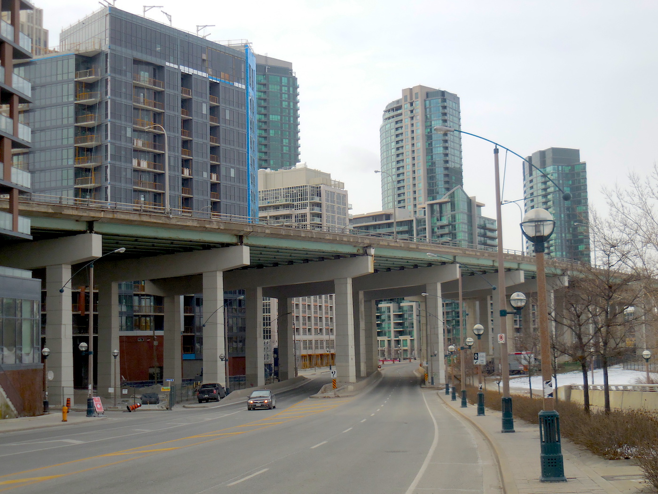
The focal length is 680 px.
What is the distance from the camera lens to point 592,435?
16312 mm

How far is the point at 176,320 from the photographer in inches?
2970

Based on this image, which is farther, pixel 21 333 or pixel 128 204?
pixel 128 204

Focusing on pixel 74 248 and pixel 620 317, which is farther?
pixel 74 248

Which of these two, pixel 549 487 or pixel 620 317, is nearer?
pixel 549 487

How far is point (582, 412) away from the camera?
2242 centimetres

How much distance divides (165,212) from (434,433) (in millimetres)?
32494

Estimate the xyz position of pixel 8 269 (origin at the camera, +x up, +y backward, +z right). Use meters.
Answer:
(-1.34, -40.88, -19.18)

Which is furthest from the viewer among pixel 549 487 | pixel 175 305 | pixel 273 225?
pixel 175 305

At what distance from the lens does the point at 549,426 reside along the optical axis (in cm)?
1337

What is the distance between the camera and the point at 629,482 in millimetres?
12344

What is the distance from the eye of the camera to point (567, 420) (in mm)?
20547

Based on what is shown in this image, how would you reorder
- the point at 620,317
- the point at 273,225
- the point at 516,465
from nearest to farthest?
the point at 516,465, the point at 620,317, the point at 273,225

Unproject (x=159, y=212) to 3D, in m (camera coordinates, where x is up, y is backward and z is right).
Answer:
(2.80, -55.38, -13.79)

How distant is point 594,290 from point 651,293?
2666 mm

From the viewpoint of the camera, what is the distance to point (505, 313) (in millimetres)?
23172

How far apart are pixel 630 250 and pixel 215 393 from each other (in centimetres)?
3958

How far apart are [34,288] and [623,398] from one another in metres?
35.8

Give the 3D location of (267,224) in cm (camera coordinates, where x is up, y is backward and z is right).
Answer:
(206, -6153, -553)

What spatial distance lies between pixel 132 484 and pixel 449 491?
6.50 m

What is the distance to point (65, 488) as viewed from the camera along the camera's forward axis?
13.7 metres

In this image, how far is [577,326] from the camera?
26.6m

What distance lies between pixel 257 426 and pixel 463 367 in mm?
22754
